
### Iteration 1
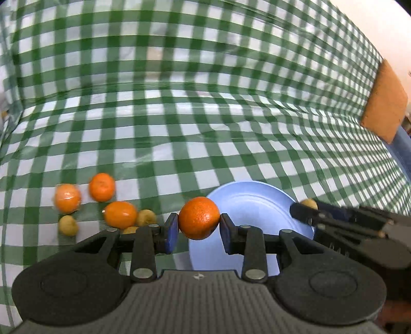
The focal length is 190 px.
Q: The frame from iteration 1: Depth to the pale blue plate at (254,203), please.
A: Approximately 0.289 m

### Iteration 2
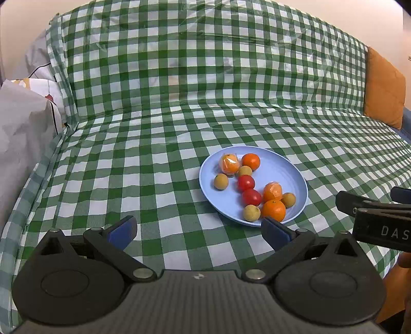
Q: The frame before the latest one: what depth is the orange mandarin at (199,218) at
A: Approximately 0.140 m
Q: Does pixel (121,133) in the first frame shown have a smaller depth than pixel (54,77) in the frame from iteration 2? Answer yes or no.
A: Yes
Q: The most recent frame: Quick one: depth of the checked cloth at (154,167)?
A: Approximately 0.386 m
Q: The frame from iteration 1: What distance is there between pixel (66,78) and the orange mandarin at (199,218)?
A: Approximately 0.417 m
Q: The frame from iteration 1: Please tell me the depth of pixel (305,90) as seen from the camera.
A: Approximately 0.538 m
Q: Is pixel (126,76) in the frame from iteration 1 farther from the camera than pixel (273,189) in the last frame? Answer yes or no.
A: Yes
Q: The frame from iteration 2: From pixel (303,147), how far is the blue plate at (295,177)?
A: Approximately 0.164 m
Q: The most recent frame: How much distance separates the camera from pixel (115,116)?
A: Approximately 0.550 m
